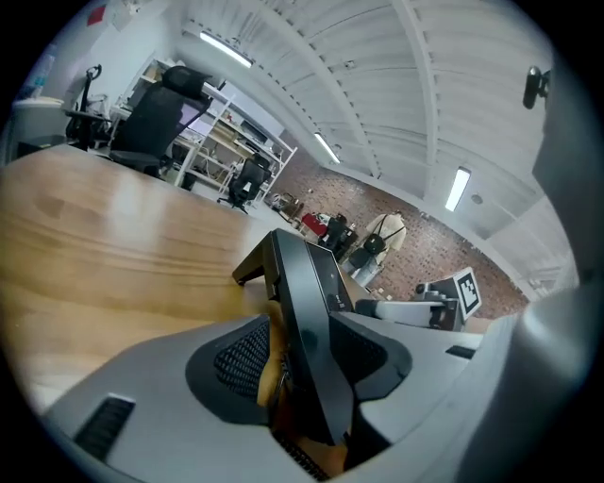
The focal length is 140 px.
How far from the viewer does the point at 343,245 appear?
10.050 feet

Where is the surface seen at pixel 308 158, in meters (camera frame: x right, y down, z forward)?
(0.271, -3.350, 5.513)

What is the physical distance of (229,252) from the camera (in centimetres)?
22.8

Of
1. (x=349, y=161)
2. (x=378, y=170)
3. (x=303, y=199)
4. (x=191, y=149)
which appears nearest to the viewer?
(x=191, y=149)

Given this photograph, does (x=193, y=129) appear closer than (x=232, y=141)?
Yes

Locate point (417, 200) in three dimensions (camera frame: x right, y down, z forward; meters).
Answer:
(2.763, -0.912, 2.785)

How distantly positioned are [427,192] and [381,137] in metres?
1.537

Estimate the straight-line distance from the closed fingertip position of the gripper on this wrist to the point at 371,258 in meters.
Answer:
1.814

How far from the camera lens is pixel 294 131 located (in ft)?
11.557

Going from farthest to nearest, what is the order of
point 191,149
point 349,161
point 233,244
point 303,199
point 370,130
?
point 303,199 > point 349,161 > point 370,130 > point 191,149 > point 233,244

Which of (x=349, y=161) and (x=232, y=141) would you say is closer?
(x=232, y=141)

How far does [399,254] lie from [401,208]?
111.7 cm

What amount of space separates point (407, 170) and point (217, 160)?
416.0 centimetres

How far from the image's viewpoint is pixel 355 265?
1.704 metres

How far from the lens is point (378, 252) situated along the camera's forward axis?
1.597 metres

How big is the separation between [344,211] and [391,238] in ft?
8.299

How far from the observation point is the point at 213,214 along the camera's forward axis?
0.287 meters

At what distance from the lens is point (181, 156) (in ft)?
6.420

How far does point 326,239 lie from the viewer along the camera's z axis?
2959mm

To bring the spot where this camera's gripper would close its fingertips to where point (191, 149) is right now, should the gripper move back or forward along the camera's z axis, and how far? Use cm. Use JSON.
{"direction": "forward", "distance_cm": 140.8}

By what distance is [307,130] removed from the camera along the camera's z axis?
362.3 centimetres

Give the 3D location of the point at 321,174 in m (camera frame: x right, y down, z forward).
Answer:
(0.709, -2.336, 4.850)

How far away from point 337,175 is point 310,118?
77.60 inches

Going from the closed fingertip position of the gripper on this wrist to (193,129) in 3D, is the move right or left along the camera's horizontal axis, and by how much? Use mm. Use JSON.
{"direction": "left", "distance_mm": 1789}

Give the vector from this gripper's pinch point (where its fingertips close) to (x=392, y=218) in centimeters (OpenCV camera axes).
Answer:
(111.0, -30.4, 147.0)

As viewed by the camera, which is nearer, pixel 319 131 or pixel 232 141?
pixel 232 141

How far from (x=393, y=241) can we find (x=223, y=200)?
2826 millimetres
